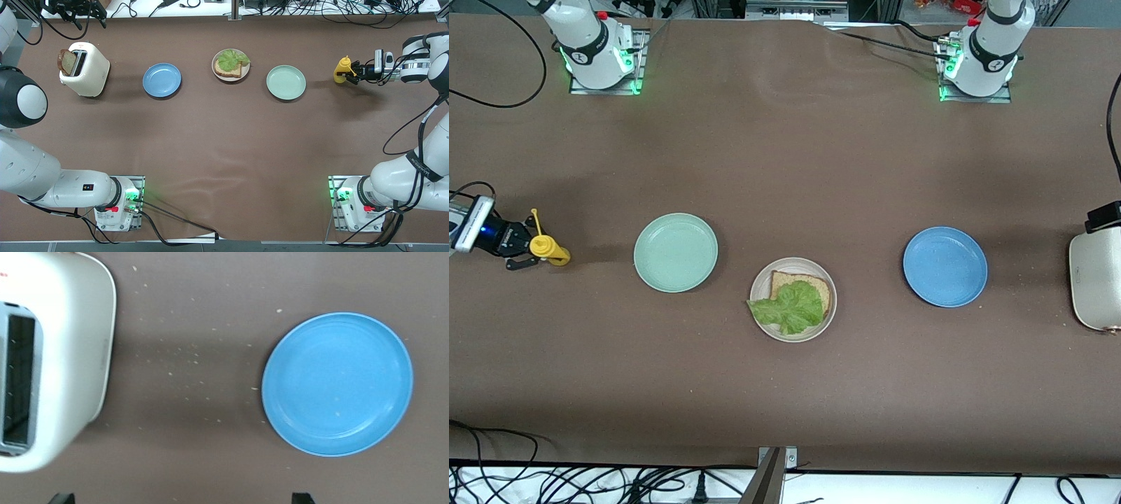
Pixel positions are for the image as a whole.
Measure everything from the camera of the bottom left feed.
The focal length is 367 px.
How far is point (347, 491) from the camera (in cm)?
53.9
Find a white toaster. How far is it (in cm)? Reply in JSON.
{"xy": [67, 350], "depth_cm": 34.0}
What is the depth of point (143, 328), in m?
0.49
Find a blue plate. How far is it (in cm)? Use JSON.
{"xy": [337, 382], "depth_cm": 49.7}
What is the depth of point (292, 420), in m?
0.51
